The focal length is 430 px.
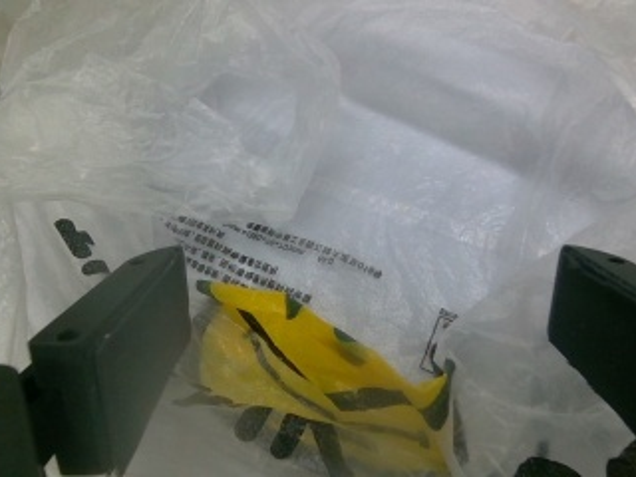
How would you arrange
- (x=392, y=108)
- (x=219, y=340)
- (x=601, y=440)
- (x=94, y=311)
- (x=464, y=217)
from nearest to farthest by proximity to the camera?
(x=94, y=311) < (x=601, y=440) < (x=219, y=340) < (x=464, y=217) < (x=392, y=108)

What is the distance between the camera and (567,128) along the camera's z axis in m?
0.168

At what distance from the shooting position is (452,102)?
0.620 ft

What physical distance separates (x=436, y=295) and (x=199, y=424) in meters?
0.085

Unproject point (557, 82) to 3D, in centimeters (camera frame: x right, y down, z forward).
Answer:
(10.4, -6.8, 18.3)

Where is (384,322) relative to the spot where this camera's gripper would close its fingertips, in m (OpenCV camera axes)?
(0.010, 0.022, 0.033)

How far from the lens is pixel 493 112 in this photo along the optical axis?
182 mm

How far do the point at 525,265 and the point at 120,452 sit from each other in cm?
12.9

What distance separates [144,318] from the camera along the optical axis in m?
0.075

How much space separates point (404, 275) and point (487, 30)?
13.8 cm

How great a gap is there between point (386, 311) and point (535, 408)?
0.057 metres

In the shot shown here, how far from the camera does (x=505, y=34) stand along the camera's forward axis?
0.672 feet

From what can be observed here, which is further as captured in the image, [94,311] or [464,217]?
[464,217]

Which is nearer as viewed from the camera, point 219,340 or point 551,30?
point 219,340

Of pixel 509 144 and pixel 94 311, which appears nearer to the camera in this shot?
pixel 94 311

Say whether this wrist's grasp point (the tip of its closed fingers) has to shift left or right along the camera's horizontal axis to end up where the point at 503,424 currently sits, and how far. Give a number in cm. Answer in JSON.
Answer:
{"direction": "right", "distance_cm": 3.2}

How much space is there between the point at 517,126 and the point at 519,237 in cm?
5.3

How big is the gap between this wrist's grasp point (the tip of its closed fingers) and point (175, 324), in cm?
4.8

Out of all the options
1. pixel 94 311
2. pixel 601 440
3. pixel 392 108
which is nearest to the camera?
pixel 94 311

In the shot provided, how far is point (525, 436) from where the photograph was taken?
9.8cm

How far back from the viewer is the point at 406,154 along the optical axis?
18.0 centimetres

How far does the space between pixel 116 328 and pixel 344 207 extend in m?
0.116

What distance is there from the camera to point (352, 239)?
164 millimetres

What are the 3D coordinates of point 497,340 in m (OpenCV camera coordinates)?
(0.049, 0.028, 0.116)

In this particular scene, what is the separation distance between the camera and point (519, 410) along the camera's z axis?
0.102 m

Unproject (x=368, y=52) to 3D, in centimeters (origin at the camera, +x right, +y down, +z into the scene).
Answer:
(2.6, -9.5, 21.9)

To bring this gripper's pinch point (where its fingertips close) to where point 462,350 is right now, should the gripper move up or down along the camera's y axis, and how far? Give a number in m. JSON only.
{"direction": "down", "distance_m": 0.026}
